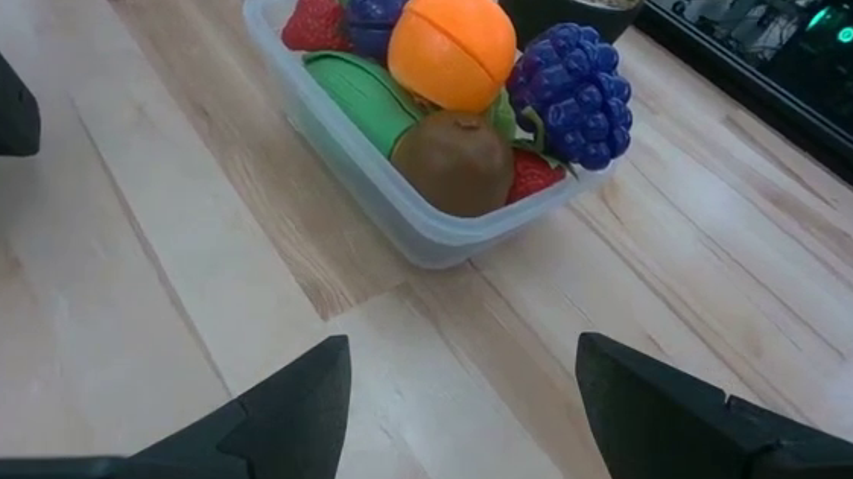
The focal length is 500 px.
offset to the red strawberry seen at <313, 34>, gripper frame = 6.2 cm to the left, 7.8 cm up, 17.0 cm forward
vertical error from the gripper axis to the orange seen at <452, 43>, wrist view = 7.0 cm up
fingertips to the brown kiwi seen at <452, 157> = 9.9 cm
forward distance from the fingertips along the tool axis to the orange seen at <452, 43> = 11.2 cm
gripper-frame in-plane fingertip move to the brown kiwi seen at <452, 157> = 0.2 cm to the right, 2.9 cm up
